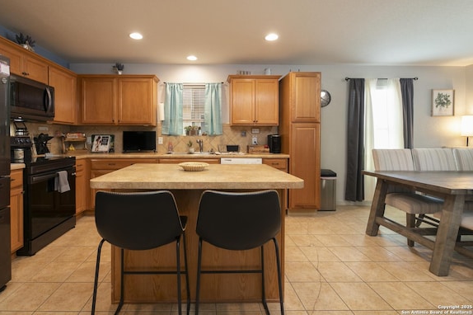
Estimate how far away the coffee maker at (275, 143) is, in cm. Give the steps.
Edges: (274, 134), (274, 153)
Physical size ≈ 34.6 cm
Size in the image = 153 − 134 = 19 px
Focal length ≈ 230 px
Depth = focal length × physical size ÷ size in the image = 230 × 34.6 ÷ 19 = 418.8 cm
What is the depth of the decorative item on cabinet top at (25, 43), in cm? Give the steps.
Edges: (14, 37), (34, 50)
Physical size ≈ 30.5 cm
Size in the image = √((34 − 14)² + (50 − 37)²) = 24 px
Depth = focal length × physical size ÷ size in the image = 230 × 30.5 ÷ 24 = 292.3 cm
